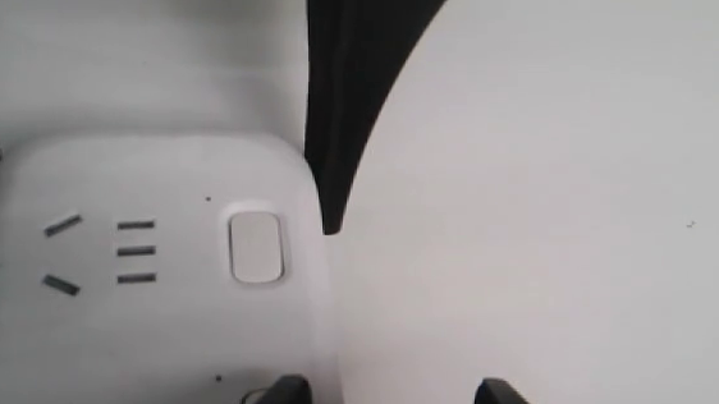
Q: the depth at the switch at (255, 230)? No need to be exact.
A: 14 cm
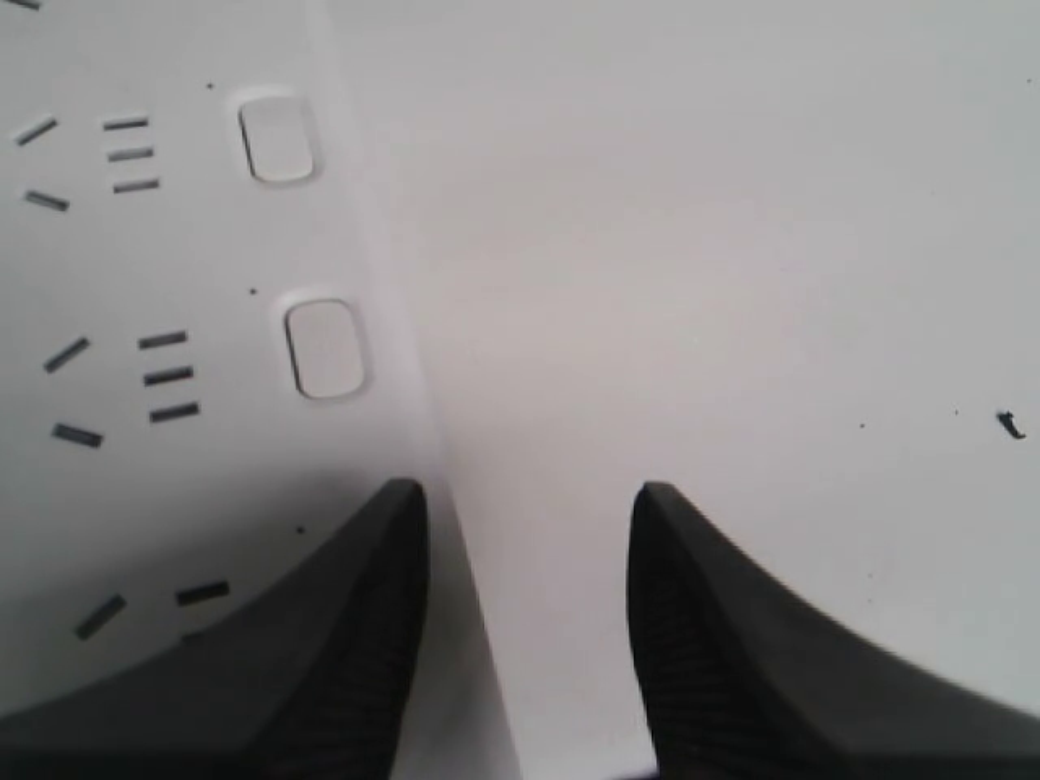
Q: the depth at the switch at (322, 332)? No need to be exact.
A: 14 cm
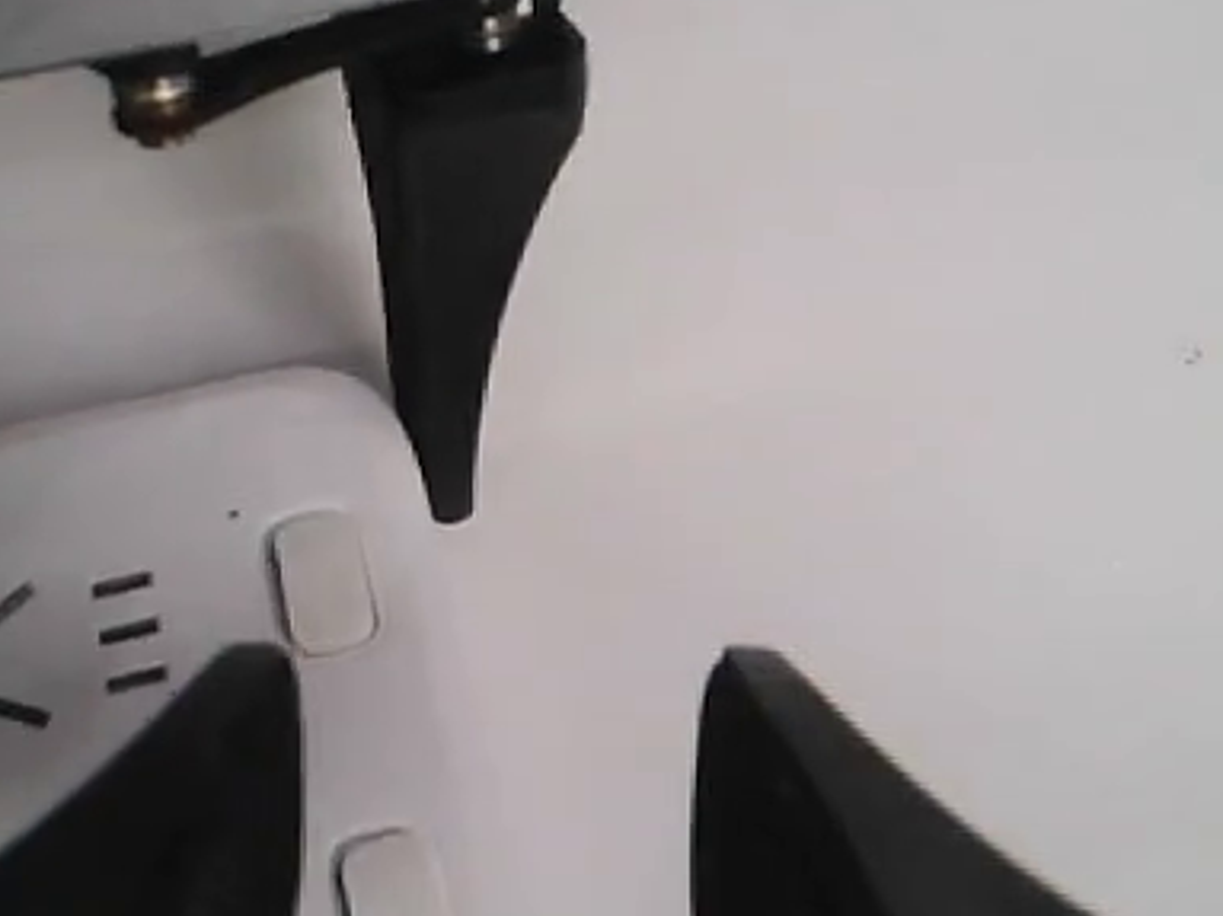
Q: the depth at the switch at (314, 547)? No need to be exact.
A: 21 cm
